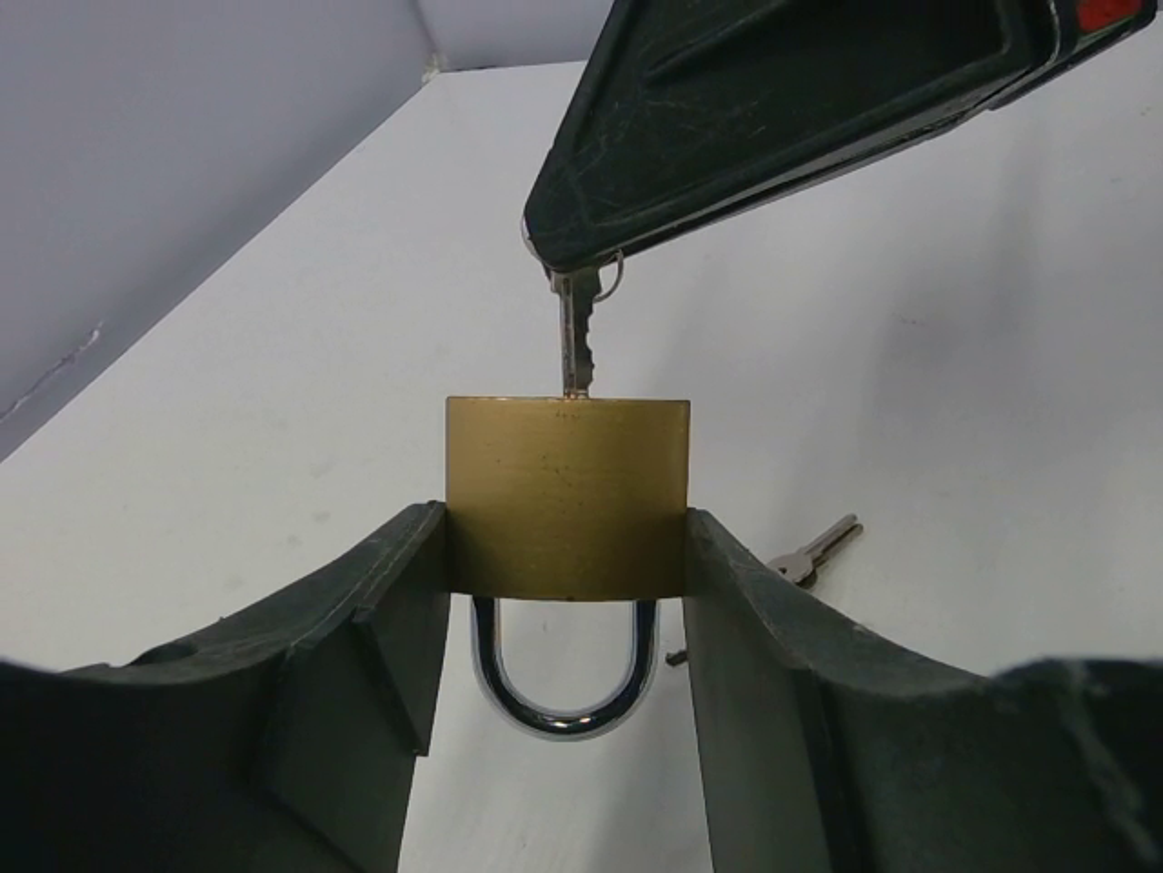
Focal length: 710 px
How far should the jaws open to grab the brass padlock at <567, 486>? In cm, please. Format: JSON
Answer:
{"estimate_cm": 4.7}
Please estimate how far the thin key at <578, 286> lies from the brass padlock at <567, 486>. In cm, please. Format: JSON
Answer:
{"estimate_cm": 3.8}
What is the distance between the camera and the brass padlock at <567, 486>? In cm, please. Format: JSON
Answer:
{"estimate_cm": 13.8}
